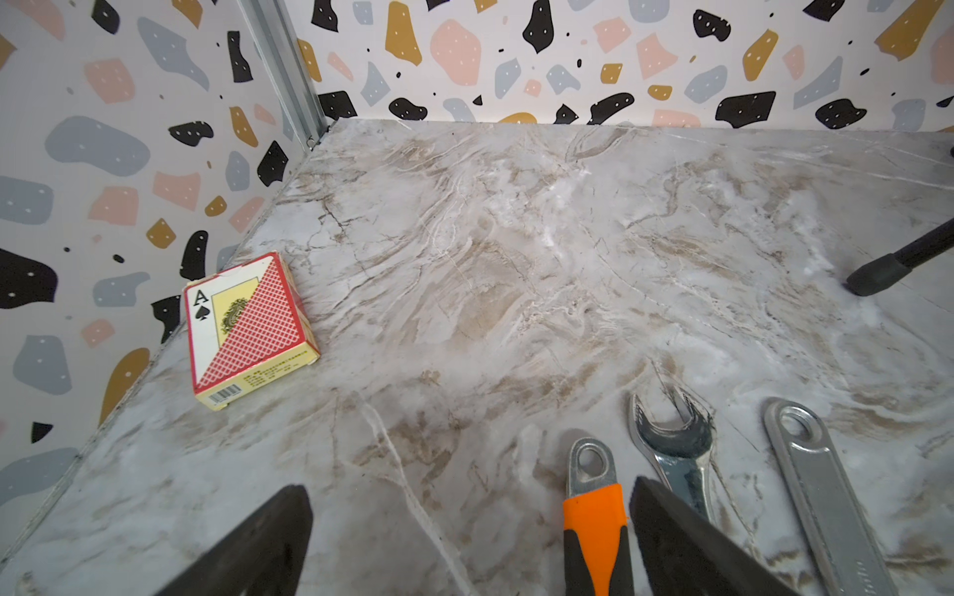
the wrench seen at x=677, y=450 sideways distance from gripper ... 0.11 meters to the right.
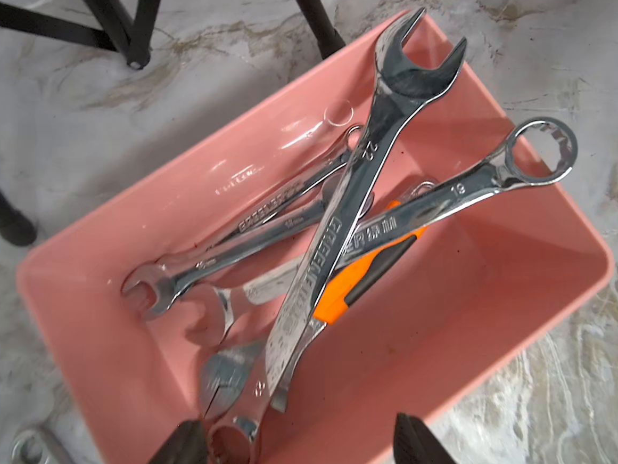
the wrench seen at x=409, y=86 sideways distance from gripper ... 0.05 meters to the right.
